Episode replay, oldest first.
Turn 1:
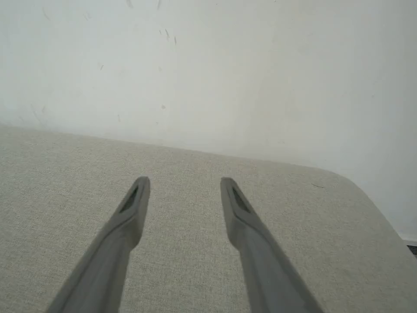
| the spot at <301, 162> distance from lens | 58.8 cm |
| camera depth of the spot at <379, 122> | 51.5 cm |
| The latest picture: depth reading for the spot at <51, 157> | 34.6 cm |
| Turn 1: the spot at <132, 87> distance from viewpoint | 50.6 cm |
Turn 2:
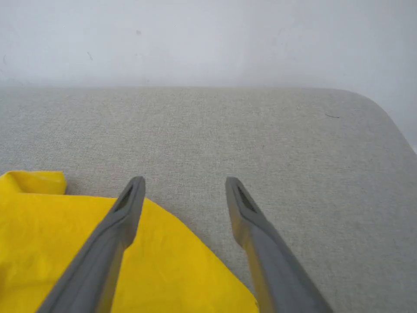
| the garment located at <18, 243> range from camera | 14.4 cm |
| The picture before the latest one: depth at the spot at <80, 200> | 27.3 cm |
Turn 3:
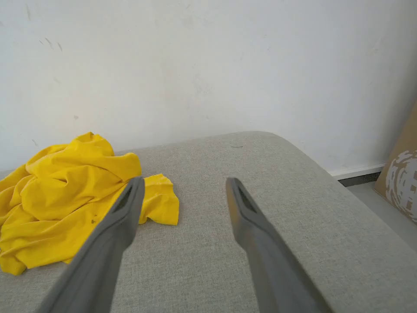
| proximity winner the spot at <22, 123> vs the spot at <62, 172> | the spot at <62, 172> |
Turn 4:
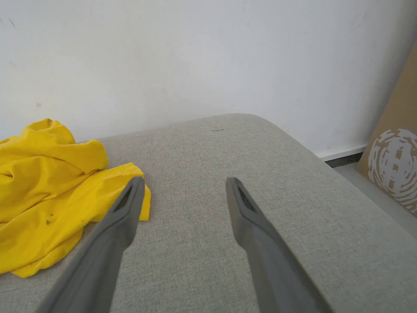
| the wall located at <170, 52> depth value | 43.1 cm |
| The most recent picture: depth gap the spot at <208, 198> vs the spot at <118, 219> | 15.7 cm |
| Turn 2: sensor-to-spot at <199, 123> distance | 31.1 cm |
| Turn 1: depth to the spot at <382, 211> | 66.5 cm |
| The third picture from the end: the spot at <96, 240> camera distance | 6.8 cm |
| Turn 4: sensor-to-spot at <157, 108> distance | 49.3 cm |
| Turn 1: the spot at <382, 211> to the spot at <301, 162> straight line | 31.4 cm |
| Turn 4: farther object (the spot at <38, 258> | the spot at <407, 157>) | the spot at <407, 157> |
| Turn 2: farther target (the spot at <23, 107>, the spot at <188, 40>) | the spot at <188, 40> |
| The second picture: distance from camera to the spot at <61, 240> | 15.7 cm |
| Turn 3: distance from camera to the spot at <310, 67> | 53.7 cm |
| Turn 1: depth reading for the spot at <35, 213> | 24.3 cm |
